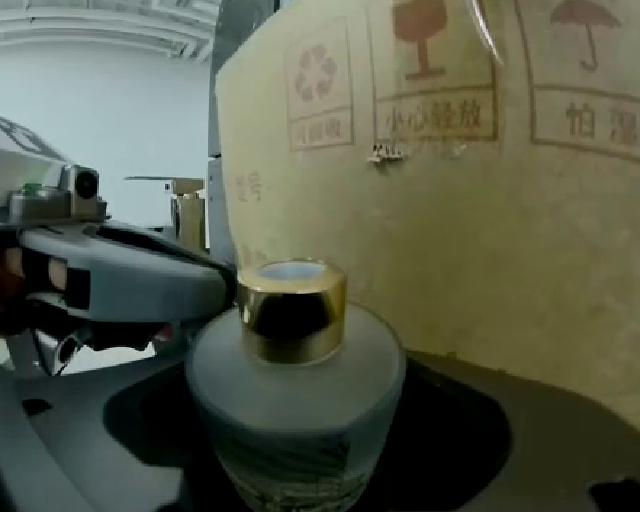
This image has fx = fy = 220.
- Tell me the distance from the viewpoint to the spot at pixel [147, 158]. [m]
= 1.65
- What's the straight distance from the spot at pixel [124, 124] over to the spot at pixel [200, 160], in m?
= 0.87
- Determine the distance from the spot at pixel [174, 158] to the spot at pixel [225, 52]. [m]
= 1.66
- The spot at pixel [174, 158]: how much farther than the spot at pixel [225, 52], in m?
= 1.22
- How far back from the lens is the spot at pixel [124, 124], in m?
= 1.39
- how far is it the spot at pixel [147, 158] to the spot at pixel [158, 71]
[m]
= 0.94
